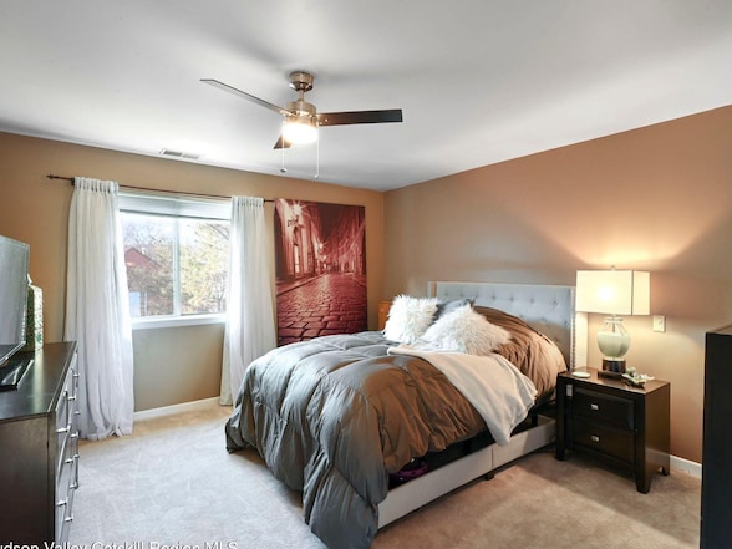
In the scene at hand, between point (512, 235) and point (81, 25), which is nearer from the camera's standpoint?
point (81, 25)

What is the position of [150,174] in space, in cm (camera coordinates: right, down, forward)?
(-209, -96, 376)

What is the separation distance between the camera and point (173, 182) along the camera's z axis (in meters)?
3.88

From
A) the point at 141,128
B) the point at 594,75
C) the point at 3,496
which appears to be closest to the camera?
the point at 3,496

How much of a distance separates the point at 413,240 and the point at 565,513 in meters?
3.38

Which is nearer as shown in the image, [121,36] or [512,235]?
[121,36]

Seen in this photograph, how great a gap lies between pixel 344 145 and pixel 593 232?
2275 millimetres

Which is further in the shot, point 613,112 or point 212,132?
point 212,132

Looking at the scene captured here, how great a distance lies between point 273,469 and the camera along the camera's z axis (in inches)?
97.5

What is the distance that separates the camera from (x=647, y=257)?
2.83 metres

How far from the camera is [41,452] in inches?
51.1

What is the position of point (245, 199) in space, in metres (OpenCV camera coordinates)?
(-1.31, -0.81, 4.20)

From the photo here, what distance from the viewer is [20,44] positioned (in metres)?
1.94

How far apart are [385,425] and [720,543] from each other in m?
1.36

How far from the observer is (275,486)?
2.51 metres

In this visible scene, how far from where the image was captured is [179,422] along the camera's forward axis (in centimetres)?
365

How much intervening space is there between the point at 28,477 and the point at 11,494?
0.19 feet

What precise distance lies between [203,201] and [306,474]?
300cm

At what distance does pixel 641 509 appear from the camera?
2.20 m

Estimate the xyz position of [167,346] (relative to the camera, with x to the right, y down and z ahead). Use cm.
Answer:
(-199, 73, 389)

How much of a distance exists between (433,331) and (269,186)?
8.71ft

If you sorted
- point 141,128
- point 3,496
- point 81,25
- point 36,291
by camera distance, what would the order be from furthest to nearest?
point 141,128 > point 36,291 > point 81,25 > point 3,496

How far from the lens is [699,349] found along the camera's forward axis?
256cm
